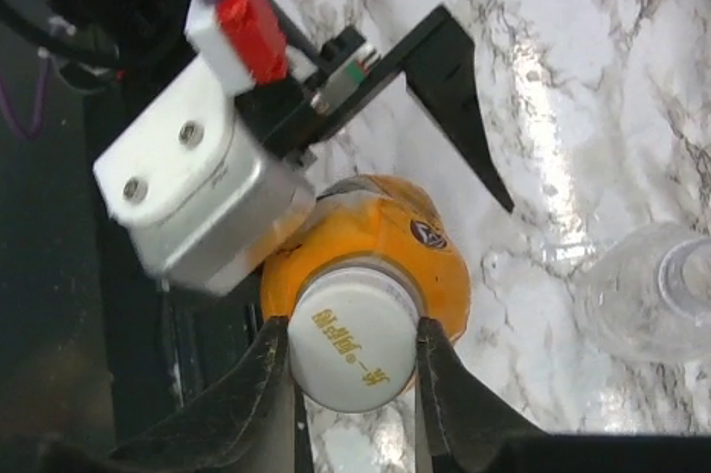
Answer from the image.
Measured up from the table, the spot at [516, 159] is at 0 cm.
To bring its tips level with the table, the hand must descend 29 cm.
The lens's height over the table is 43 cm.
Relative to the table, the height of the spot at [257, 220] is 30 cm.
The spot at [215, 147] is 31 cm above the table.
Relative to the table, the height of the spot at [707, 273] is 21 cm.
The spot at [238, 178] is 31 cm above the table.
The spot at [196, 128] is 31 cm above the table.
